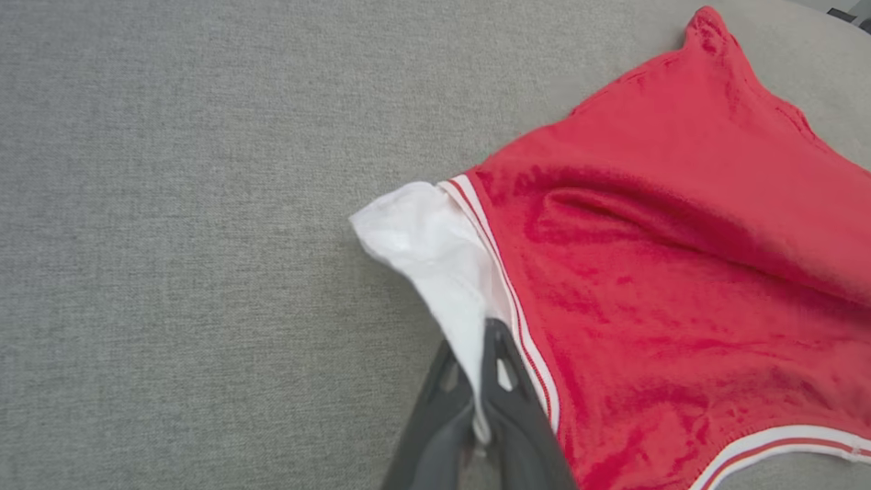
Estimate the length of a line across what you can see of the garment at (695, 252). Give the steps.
True size ≈ 23.5 cm
Edge pixels: (590, 97), (830, 453)
Size in the image = √((830 - 590)² + (453 - 97)²) = 429 px
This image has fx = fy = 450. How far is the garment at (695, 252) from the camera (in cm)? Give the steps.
Distance = focal length × true size / size in the image = 450 × 23.5 / 429 = 24.7 cm
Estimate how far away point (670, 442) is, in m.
0.201
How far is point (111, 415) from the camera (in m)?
0.148
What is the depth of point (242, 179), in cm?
18.6
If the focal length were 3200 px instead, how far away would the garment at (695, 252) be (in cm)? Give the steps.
Distance = focal length × true size / size in the image = 3200 × 23.5 / 429 = 175.3 cm
